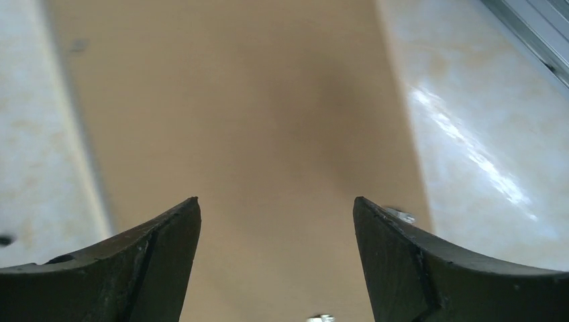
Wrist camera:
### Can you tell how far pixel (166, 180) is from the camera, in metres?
roughly 0.301m

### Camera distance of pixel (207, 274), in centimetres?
roughly 28.0cm

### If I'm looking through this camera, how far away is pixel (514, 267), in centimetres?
roughly 6.5cm

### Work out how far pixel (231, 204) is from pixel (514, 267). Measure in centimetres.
roughly 23.8cm

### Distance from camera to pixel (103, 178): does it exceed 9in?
yes

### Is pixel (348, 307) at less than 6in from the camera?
no

